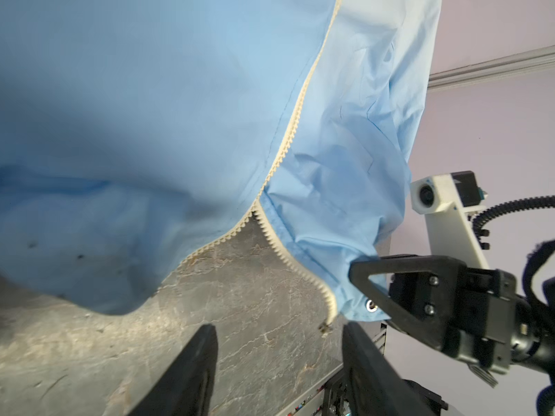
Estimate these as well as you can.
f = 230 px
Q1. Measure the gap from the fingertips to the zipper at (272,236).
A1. about 104 mm

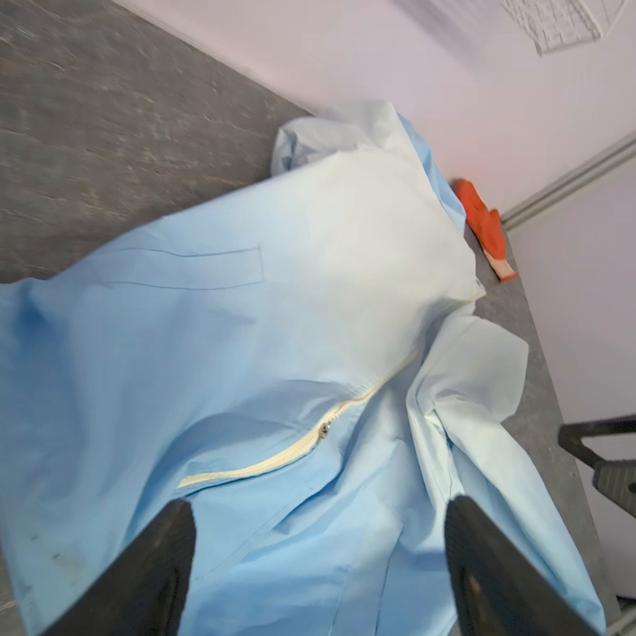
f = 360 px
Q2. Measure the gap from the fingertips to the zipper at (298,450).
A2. about 194 mm

